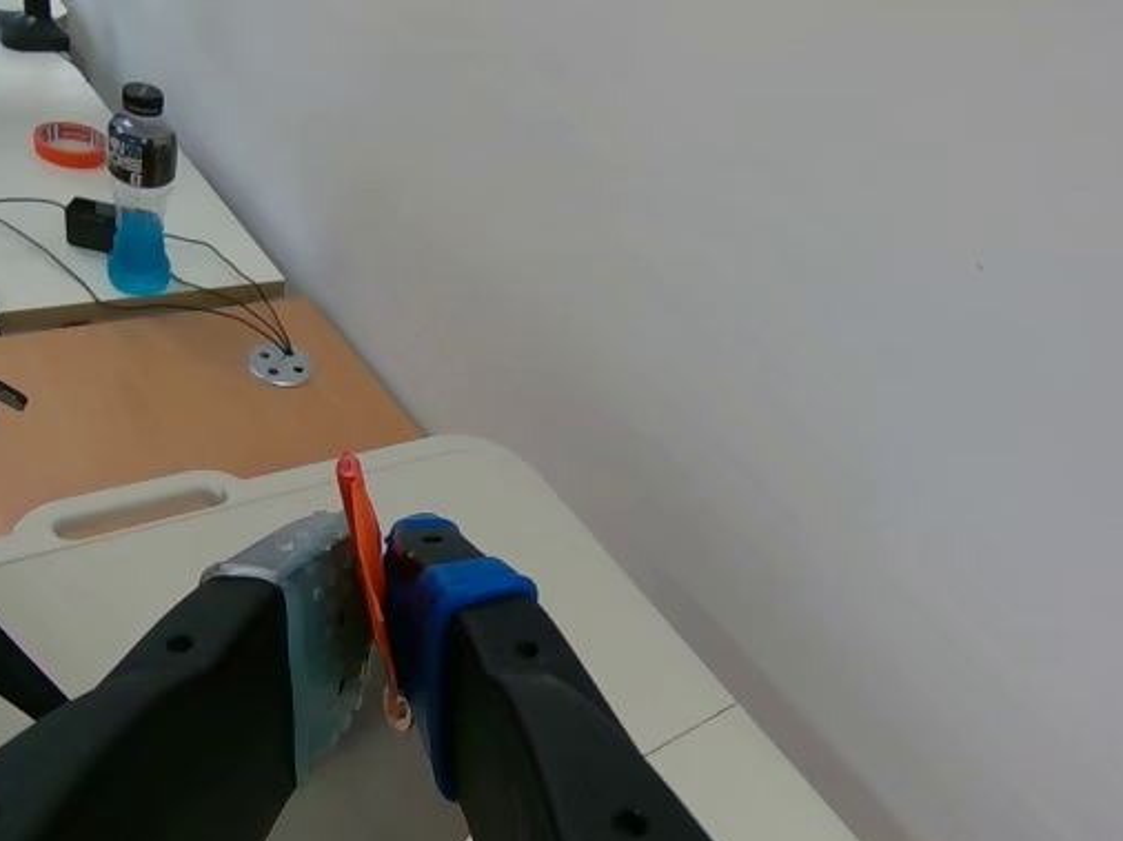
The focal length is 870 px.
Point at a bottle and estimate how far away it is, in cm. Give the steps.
Location: (143, 149)
Edges: (142, 83), (142, 294)
Size in the image = 294 - 83 = 211 px
True size ≈ 22.0 cm
Distance from the camera = focal length · true size / size in the image = 870 · 22.0 / 211 = 90.7 cm
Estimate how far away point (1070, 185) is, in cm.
44.8
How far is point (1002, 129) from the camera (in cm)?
46.5
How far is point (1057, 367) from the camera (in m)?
0.473
